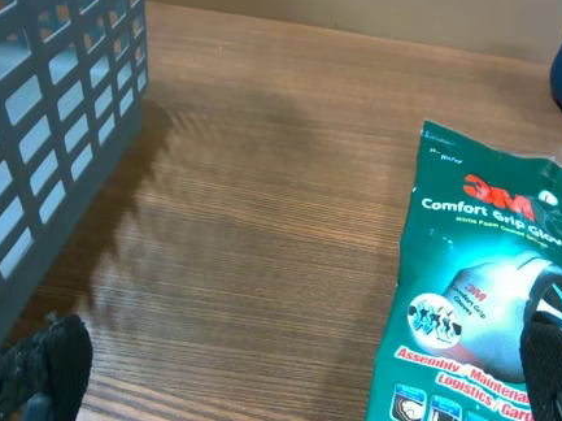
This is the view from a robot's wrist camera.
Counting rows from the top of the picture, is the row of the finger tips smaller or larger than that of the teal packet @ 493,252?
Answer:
Larger
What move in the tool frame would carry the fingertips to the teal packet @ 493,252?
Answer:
12.3 centimeters to the right, 8.9 centimeters down and 16.1 centimeters forward
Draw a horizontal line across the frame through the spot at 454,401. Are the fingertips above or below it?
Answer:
Above
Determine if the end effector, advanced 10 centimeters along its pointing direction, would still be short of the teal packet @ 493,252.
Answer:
Yes
